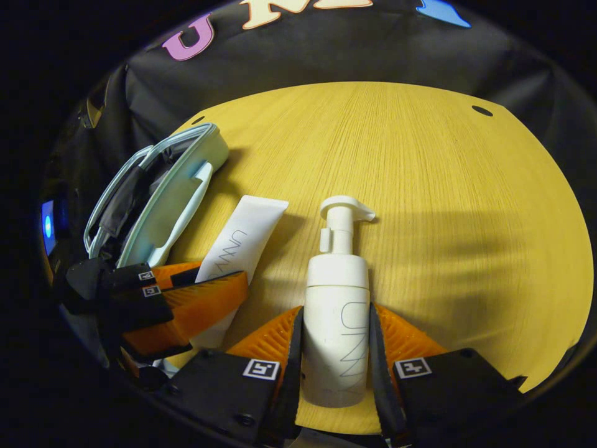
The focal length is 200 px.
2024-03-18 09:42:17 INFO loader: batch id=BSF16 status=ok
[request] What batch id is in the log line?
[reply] The batch id is BSF16.
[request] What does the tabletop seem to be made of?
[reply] It seems to be made of wood or a wood-look material.
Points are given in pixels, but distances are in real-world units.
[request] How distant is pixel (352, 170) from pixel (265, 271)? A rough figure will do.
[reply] Best guess: 0.16m.
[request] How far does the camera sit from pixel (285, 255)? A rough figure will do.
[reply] About 0.19m.
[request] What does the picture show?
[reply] A wide-angle view of grippers with orange parts at a wooden-looking table, with a white pump bottle, a white tube and a light blue container.
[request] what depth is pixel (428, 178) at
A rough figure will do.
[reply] Its depth is about 0.19m.
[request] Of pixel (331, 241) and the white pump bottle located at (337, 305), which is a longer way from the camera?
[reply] Pixel (331, 241) is the more distant one.
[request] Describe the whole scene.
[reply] A fisheye camera looks over a light wood-grain surface with black material around it and colorful letters at the top. One gripper is around a white pump bottle in the foreground, and another with orange parts is by a white tube on the left. An open light blue container with dark contents sits at the far left.
